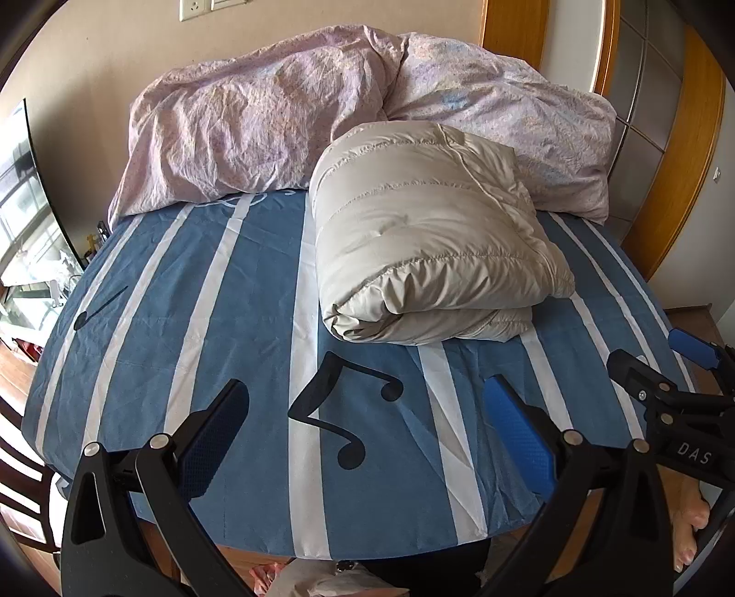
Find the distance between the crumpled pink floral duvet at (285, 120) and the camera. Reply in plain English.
The distance between the camera and the crumpled pink floral duvet at (285, 120) comes out to 39.2 centimetres.
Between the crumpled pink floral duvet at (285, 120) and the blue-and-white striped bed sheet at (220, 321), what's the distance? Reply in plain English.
The distance from the crumpled pink floral duvet at (285, 120) to the blue-and-white striped bed sheet at (220, 321) is 34.2 centimetres.
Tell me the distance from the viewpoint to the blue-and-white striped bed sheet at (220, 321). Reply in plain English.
The blue-and-white striped bed sheet at (220, 321) is at a depth of 29.2 centimetres.
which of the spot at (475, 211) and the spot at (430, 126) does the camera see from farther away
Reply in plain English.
Of the spot at (475, 211) and the spot at (430, 126), the more distant from the viewpoint is the spot at (430, 126).
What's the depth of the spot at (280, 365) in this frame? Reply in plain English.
Seen from the camera, the spot at (280, 365) lies at a depth of 26.4 centimetres.
